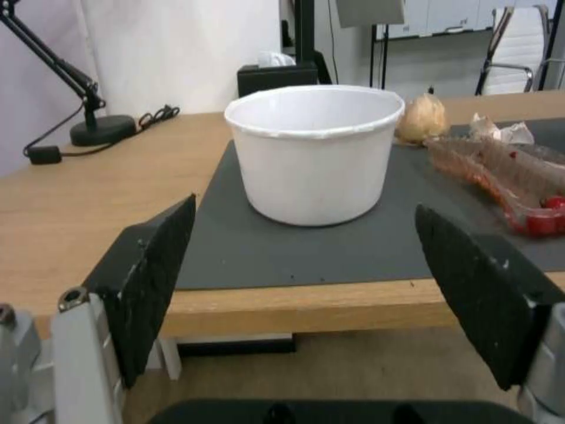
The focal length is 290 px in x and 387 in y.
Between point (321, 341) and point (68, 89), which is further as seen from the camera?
point (321, 341)

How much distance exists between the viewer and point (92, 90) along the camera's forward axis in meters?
0.678

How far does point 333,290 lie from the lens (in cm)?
26.3

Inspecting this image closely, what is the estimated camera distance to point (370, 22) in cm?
182.2

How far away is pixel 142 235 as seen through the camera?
94 mm

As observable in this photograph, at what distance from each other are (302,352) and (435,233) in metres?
1.143

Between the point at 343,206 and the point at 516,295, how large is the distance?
0.830 feet

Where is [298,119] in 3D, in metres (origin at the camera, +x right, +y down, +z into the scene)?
(0.027, -0.116, 0.471)

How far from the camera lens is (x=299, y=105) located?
0.469 metres

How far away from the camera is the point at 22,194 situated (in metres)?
0.470

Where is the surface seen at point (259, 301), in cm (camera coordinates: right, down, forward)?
(-2.0, 6.0, 25.8)

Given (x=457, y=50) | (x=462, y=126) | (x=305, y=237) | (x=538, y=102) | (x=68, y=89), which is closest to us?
(x=305, y=237)

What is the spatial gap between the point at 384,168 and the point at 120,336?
32.9 centimetres

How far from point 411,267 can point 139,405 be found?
1.148 meters

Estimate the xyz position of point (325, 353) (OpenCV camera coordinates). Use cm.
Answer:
(17.7, 42.9, 116.2)

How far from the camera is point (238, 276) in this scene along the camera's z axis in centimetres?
28.2

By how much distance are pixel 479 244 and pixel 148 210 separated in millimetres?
400

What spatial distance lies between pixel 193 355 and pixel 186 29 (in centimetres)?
93.9

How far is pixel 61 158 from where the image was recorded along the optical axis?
0.586 meters

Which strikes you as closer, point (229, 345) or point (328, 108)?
point (328, 108)

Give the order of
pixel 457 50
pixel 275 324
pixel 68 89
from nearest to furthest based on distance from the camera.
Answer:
pixel 275 324 < pixel 68 89 < pixel 457 50

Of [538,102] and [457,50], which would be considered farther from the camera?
[457,50]

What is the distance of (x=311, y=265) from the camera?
0.288 metres
